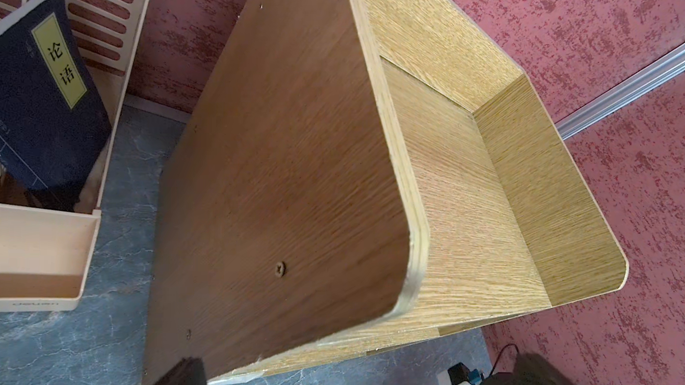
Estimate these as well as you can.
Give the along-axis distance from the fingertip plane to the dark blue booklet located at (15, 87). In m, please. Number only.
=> 0.223
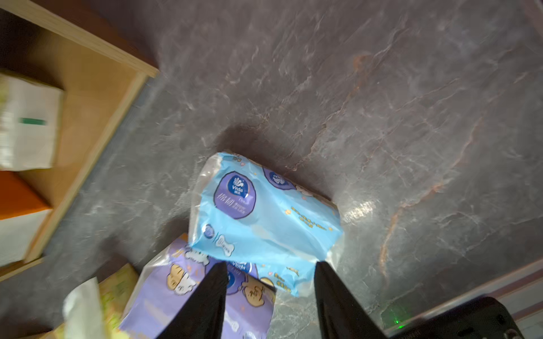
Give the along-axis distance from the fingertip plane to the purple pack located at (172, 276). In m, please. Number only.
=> 0.071
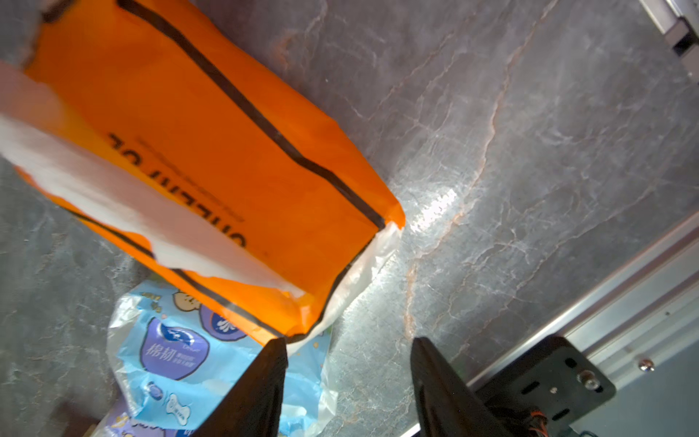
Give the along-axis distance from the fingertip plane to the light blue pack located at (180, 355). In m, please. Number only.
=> 0.048
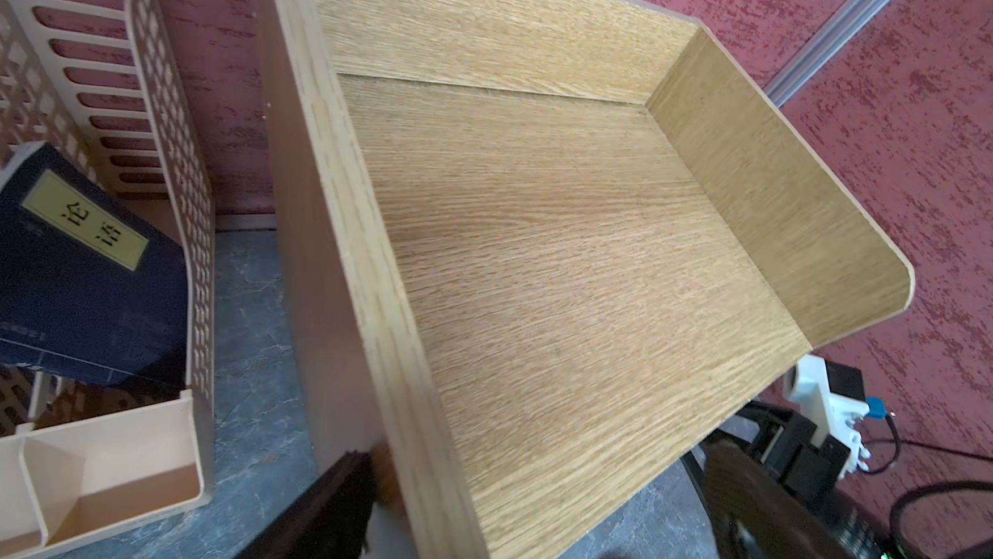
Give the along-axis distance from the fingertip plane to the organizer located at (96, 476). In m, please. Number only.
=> 0.136
